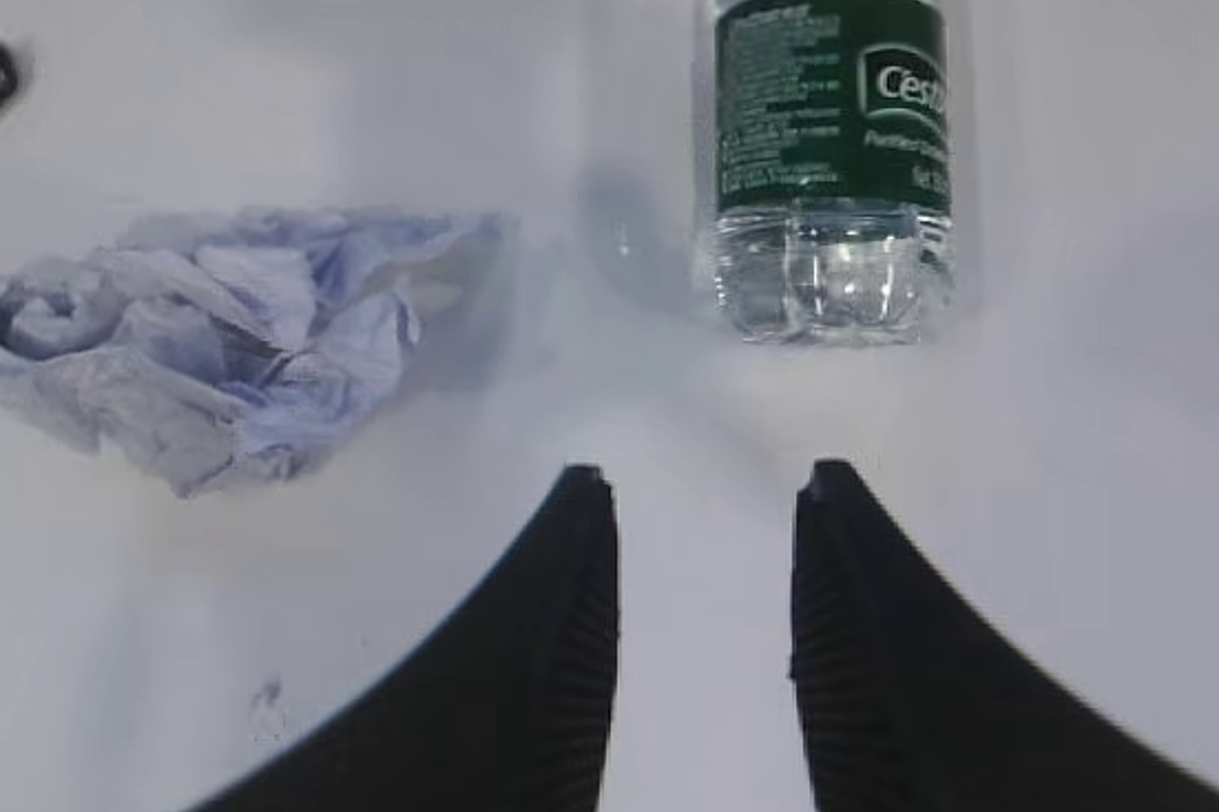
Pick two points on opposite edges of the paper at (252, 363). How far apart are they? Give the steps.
Actual size ~ 7.3 cm
Opposite edges: (252, 211), (252, 485)
Apparent size = 485 - 211 = 274 px
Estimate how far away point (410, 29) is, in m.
0.312
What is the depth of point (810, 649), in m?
0.108
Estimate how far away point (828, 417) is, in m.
0.301
